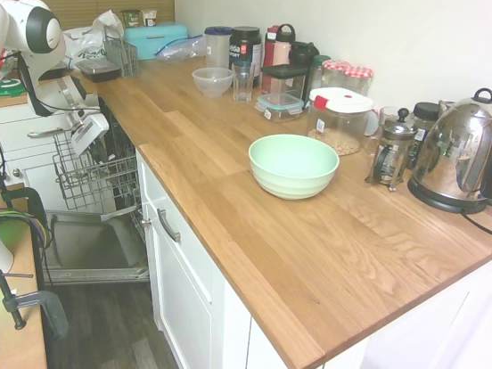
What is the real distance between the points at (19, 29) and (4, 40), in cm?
4.9
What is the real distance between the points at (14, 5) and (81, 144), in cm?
57.9
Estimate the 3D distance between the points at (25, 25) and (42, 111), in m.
0.425
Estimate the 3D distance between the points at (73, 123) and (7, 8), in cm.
51.1
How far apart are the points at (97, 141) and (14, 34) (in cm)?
51.3
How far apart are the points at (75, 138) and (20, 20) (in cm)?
58.1
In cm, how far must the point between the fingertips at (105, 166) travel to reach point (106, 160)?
1.9
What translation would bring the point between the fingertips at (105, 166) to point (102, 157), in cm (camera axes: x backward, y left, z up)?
1.1, 0.9, 3.2
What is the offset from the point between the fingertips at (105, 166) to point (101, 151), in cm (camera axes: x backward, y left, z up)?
0.6, 1.4, 5.4
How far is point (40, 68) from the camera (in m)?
0.979
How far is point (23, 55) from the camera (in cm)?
95.5
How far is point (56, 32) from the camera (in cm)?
94.3
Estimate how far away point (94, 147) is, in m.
1.226
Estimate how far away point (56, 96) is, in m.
1.125
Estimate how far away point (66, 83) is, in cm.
113.5
